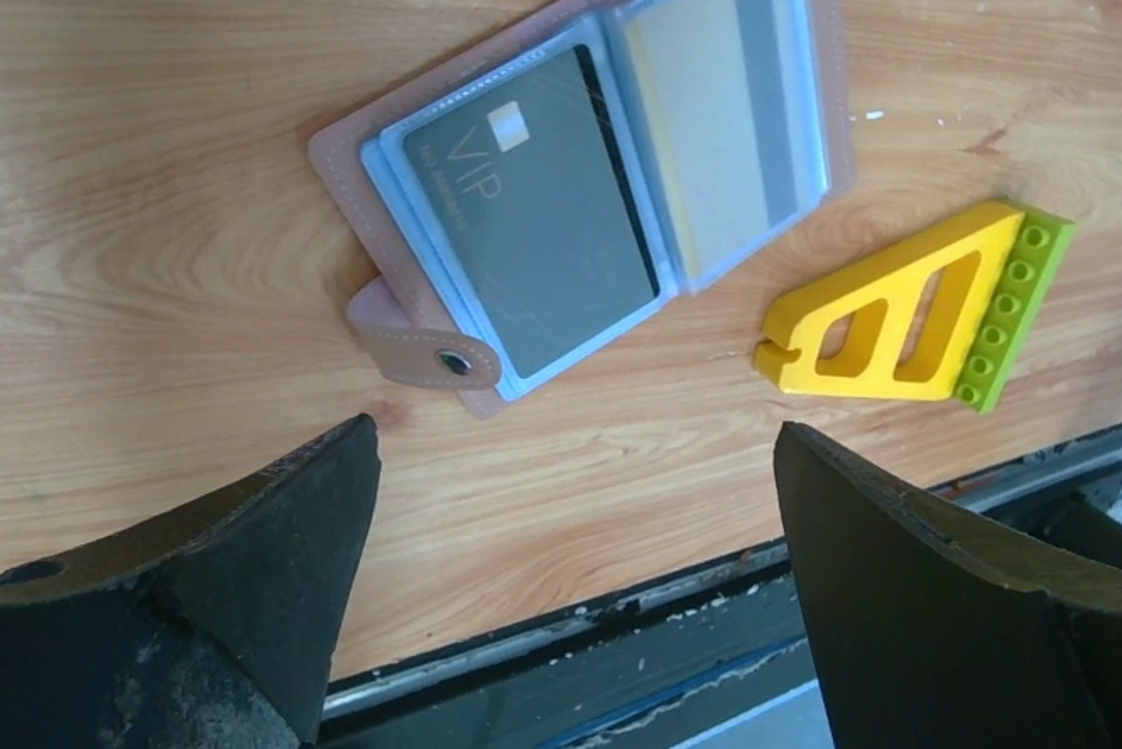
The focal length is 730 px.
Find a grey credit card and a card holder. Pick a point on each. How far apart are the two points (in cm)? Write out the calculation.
Grey credit card: at (517, 164), depth ≈ 19.1 cm
Card holder: at (566, 178), depth ≈ 19.9 cm
Offset across the image ≈ 1.3 cm
Depth offset = 19.9 - 19.1 = 0.8 cm
Distance = sqrt(offset across the image^2 + depth offset^2) = sqrt(1.3^2 + 0.8^2) = 1.5 cm
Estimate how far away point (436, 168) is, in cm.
18.1
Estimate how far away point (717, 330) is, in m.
0.274
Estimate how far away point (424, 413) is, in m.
0.228
